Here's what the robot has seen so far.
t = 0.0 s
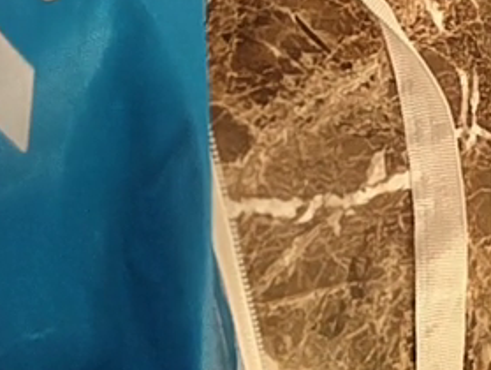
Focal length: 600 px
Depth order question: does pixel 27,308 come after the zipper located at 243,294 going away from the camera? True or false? false
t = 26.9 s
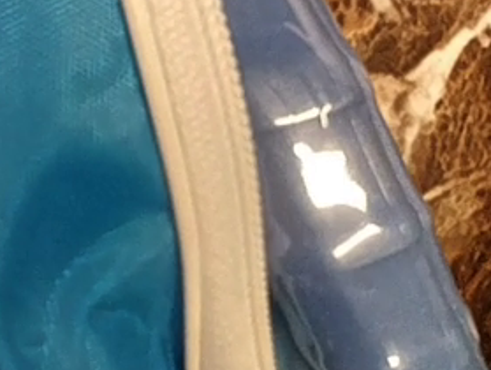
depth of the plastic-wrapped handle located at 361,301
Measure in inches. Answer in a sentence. The plastic-wrapped handle located at 361,301 is at a depth of 3.2 inches.
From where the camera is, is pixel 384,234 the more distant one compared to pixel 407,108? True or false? false
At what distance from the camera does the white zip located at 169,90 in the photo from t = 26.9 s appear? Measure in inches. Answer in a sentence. The estimated depth of the white zip located at 169,90 in the photo from t = 26.9 s from the camera is 2.6 inches.
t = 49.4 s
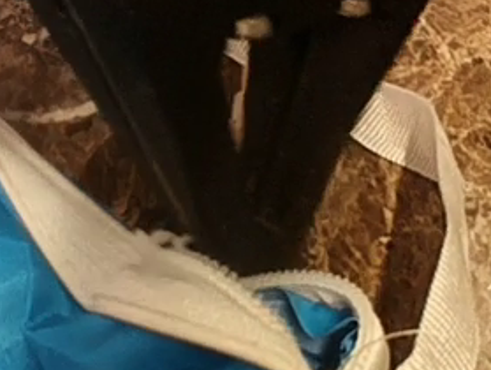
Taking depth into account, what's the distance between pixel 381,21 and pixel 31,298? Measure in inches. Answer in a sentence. Going straight from pixel 381,21 to pixel 31,298 covers 3.3 inches.
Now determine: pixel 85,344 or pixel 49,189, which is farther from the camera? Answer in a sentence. Seen from the camera, of pixel 85,344 and pixel 49,189 the further one is pixel 49,189.
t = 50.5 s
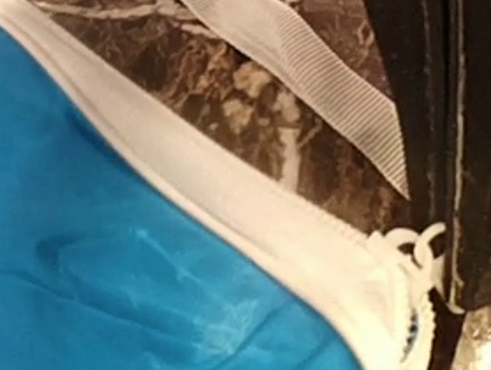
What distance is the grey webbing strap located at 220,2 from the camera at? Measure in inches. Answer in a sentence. Measured from the camera, the grey webbing strap located at 220,2 is 7.3 inches away.
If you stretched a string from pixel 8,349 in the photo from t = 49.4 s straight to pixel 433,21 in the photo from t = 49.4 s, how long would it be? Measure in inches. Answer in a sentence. The estimated distance from pixel 433,21 in the photo from t = 49.4 s to pixel 8,349 in the photo from t = 49.4 s is 5.5 inches.
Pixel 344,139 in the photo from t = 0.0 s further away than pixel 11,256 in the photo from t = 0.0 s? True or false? true
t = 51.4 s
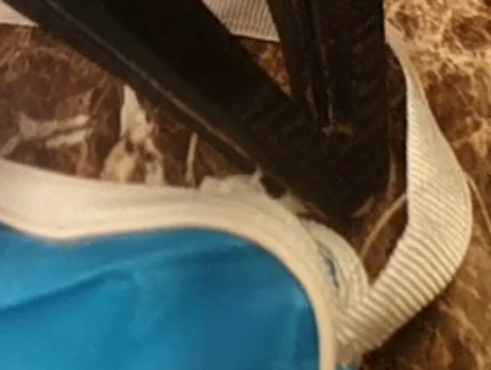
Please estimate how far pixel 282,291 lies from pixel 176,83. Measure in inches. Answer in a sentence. The 3D distance between pixel 282,291 and pixel 176,83 comes to 1.5 inches.
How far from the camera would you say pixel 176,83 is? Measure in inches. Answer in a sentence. Pixel 176,83 sits 3.3 inches from the camera.
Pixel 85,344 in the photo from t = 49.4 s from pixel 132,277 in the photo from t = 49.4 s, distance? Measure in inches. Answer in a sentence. The 3D distance between pixel 85,344 in the photo from t = 49.4 s and pixel 132,277 in the photo from t = 49.4 s comes to 0.6 inches.
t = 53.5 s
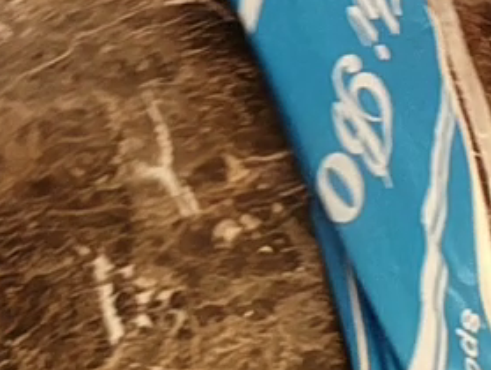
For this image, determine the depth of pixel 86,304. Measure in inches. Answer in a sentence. Measured from the camera, pixel 86,304 is 9.7 inches away.
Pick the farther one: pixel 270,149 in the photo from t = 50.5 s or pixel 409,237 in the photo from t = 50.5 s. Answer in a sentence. Ranking pixel 270,149 in the photo from t = 50.5 s and pixel 409,237 in the photo from t = 50.5 s by depth, the farther comes out as pixel 270,149 in the photo from t = 50.5 s.
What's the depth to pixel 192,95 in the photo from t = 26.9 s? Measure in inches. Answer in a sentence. The range from the camera to pixel 192,95 in the photo from t = 26.9 s is 2.6 inches.
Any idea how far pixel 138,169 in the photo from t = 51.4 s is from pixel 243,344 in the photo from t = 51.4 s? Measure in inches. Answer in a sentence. Measured point to point, pixel 138,169 in the photo from t = 51.4 s and pixel 243,344 in the photo from t = 51.4 s are 2.5 inches apart.
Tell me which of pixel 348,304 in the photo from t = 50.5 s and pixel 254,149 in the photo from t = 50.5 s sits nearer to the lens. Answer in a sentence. Of pixel 254,149 in the photo from t = 50.5 s and pixel 348,304 in the photo from t = 50.5 s, the one nearer the lens is pixel 348,304 in the photo from t = 50.5 s.
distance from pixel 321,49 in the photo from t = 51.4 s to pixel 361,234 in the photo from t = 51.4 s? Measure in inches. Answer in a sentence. Between pixel 321,49 in the photo from t = 51.4 s and pixel 361,234 in the photo from t = 51.4 s, the distance is 1.5 inches.
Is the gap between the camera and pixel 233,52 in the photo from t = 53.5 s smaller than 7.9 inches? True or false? false
